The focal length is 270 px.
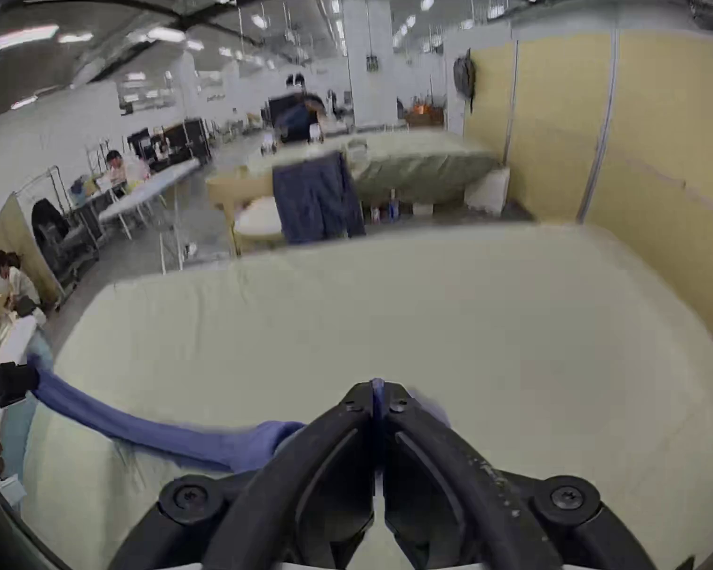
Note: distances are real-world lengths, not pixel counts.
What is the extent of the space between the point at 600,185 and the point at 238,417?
1660 millimetres

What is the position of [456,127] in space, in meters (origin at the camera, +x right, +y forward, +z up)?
(1.157, 2.647, 1.871)

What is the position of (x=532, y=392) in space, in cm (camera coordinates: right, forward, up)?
(27.8, 34.7, -18.1)

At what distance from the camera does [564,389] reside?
0.332 m

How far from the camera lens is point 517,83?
1340 mm

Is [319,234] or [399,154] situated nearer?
[319,234]

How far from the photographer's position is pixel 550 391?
13.35 inches

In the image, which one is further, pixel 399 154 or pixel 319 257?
pixel 399 154

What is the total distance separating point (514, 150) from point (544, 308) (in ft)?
5.847

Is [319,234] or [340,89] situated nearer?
[319,234]

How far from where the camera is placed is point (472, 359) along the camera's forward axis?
0.423 meters

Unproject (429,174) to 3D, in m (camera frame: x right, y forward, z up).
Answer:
(0.460, 1.571, 0.713)

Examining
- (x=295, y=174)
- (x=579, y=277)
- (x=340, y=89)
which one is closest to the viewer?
(x=579, y=277)

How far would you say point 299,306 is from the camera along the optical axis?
59.1 cm

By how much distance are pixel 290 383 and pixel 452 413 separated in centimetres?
27.2

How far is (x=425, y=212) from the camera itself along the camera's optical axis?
1.865 metres

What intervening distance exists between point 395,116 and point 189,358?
20.785ft

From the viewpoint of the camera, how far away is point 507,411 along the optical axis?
336mm

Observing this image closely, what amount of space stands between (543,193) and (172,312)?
2.009 m

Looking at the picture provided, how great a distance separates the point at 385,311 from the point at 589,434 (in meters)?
0.447

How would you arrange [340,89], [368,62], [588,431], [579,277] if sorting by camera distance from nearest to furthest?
[588,431] < [579,277] < [368,62] < [340,89]

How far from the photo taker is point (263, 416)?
396 millimetres

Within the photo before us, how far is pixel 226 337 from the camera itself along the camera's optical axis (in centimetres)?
54.3
